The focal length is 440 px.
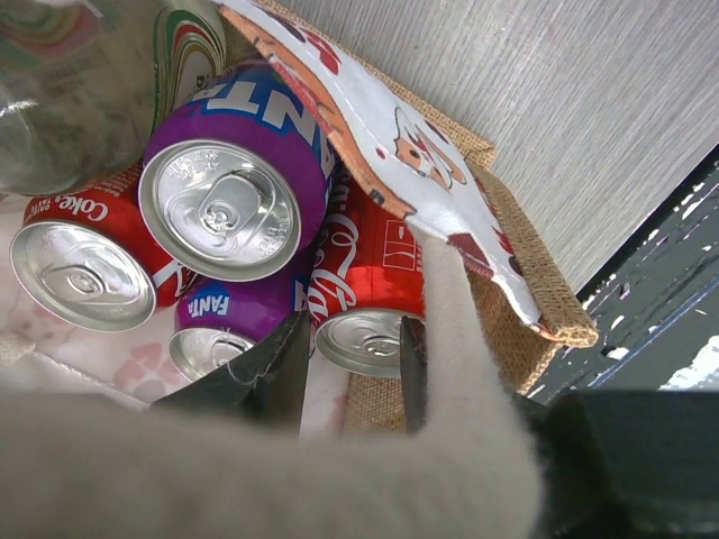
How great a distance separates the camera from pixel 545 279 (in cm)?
13.7

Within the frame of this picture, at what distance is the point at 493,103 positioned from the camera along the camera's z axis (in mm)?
229

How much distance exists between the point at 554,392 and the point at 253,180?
32.1 cm

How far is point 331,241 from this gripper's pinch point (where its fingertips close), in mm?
37

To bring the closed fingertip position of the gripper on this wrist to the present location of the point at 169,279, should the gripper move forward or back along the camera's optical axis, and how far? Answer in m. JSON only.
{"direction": "forward", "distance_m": 0.027}

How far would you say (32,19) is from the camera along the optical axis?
0.382 ft

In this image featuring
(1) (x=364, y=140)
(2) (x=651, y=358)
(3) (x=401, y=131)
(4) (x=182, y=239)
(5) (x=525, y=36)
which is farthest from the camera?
(2) (x=651, y=358)

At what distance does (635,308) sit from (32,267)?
34.5 centimetres

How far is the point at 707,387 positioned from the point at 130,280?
40.9cm

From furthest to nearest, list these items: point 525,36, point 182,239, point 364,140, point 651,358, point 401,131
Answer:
1. point 651,358
2. point 525,36
3. point 182,239
4. point 401,131
5. point 364,140

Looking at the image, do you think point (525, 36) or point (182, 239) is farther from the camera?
point (525, 36)

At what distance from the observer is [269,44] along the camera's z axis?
0.096 m

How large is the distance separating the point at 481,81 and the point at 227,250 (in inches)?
6.13

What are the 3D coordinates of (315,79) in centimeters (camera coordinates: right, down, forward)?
(-1.1, -4.7, 10.7)

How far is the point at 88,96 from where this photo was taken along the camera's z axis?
0.430 feet

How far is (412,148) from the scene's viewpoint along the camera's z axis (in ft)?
0.442

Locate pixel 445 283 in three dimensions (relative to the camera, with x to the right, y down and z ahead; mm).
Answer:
(17, 2, 90)

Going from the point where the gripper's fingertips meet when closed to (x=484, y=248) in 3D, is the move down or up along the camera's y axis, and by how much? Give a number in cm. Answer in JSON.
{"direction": "up", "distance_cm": 2.3}

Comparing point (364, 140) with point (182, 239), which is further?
point (182, 239)

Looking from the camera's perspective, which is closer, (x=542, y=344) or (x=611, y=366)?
(x=542, y=344)

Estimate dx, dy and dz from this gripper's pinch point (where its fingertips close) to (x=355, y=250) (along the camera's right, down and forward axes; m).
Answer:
(0.001, -0.024, 0.013)

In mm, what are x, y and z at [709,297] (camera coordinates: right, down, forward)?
(233, 17, 289)

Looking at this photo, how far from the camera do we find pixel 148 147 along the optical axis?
14.2cm

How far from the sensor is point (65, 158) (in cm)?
13.3

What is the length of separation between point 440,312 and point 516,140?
0.624 feet

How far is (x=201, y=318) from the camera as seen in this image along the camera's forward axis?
17.9 centimetres

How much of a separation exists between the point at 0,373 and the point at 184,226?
0.343ft
